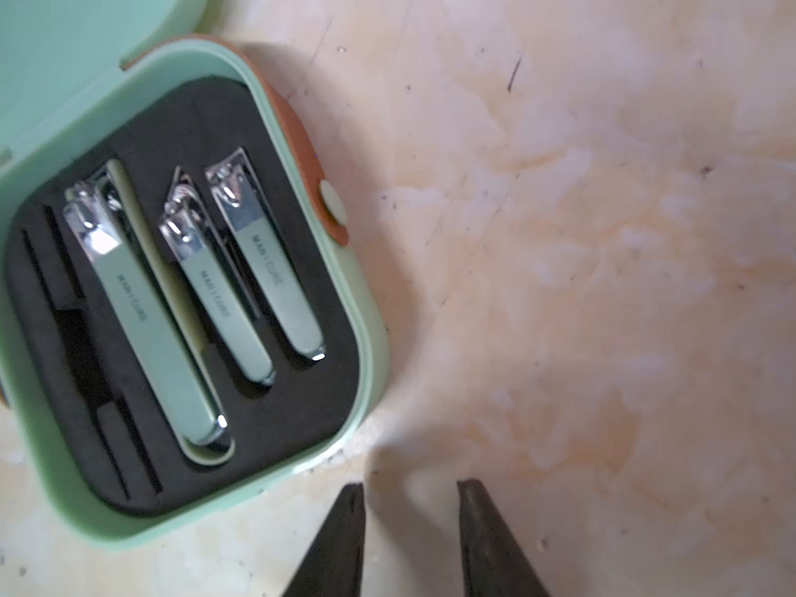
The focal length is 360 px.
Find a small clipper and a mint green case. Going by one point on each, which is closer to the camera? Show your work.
Small clipper: pixel (231, 176), depth: about 9.4 cm
Mint green case: pixel (23, 88), depth: about 11.5 cm
Compare the depths: 9.4 < 11.5
Closer to the camera: small clipper
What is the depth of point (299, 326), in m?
0.096
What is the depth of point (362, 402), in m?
0.093
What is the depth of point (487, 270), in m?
0.099
